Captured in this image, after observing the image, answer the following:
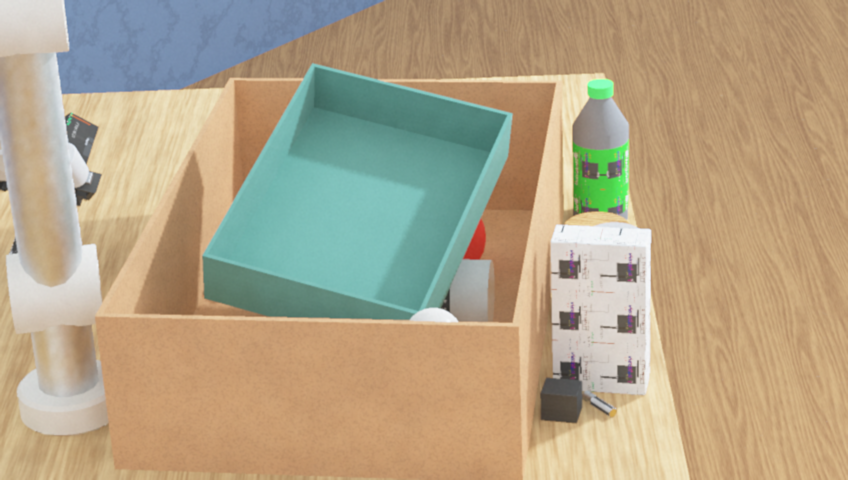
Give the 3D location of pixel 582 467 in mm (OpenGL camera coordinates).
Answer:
(152, -219, -1939)

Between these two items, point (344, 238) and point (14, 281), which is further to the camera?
point (344, 238)

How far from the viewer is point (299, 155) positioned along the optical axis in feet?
7.265

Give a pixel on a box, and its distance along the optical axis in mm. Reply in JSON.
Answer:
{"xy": [601, 307], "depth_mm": 2018}

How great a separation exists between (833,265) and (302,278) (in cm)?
224.9

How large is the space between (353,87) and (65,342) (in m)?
0.450

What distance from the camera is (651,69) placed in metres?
5.122

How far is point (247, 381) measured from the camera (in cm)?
190.7

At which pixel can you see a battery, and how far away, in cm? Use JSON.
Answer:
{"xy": [599, 404], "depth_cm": 202.5}

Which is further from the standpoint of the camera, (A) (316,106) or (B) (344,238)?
(A) (316,106)

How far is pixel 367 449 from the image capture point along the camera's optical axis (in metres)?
1.924

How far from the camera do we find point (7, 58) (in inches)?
71.72

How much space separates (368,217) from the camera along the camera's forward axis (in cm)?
215.1

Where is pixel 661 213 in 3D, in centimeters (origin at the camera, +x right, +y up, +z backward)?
(51.4, 5.7, -436.9)

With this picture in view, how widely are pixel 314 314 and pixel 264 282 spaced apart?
6.0cm

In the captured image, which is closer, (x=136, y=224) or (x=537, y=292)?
(x=537, y=292)

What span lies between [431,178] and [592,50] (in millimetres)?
3120

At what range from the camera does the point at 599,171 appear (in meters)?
2.368

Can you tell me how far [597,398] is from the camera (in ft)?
6.666
